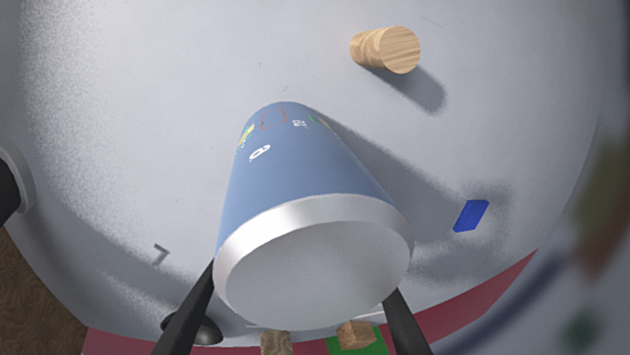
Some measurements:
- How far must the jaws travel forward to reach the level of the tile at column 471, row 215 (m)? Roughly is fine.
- roughly 0.10 m
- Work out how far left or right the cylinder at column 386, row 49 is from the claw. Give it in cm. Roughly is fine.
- right 5 cm
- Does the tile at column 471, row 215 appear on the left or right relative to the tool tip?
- right
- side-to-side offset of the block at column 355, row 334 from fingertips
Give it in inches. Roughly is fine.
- right 3 in
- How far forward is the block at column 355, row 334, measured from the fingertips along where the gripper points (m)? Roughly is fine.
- roughly 0.10 m
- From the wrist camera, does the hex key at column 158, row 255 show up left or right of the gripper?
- left
